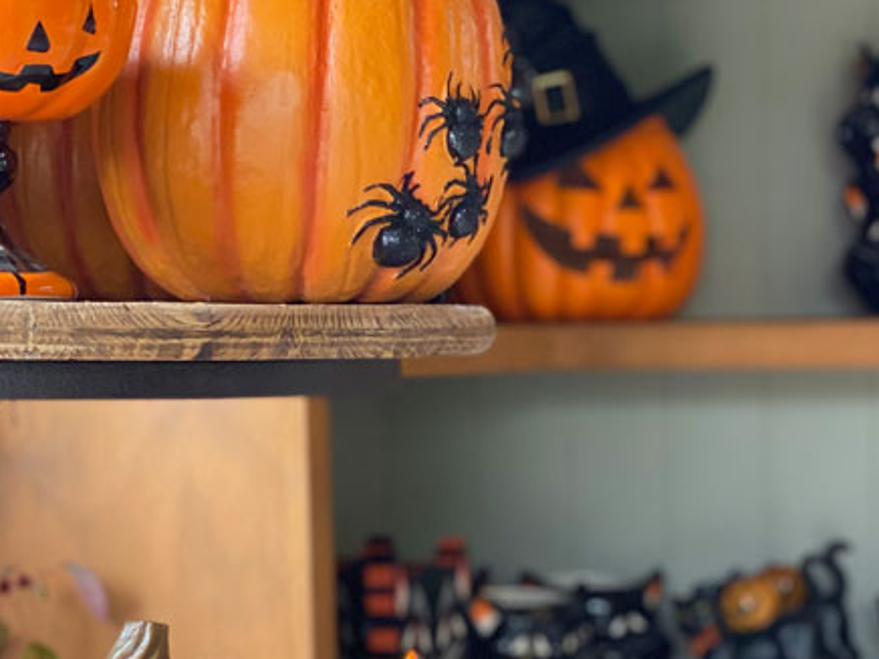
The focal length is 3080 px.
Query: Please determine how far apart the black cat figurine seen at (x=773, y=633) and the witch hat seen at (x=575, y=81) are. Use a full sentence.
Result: The Euclidean distance from the black cat figurine seen at (x=773, y=633) to the witch hat seen at (x=575, y=81) measures 0.53 m.
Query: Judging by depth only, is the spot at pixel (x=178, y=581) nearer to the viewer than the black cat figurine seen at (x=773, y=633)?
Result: yes
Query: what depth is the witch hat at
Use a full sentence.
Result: Relative to the camera, the witch hat sits at a depth of 2.73 m.
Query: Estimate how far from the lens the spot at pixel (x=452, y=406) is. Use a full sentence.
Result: The range from the camera to the spot at pixel (x=452, y=406) is 3.08 m.
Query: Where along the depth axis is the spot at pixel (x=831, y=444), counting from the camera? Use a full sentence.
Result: Relative to the camera, the spot at pixel (x=831, y=444) sits at a depth of 2.94 m.
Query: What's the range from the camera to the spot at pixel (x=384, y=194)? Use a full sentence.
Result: The spot at pixel (x=384, y=194) lies at roughly 1.55 m from the camera.
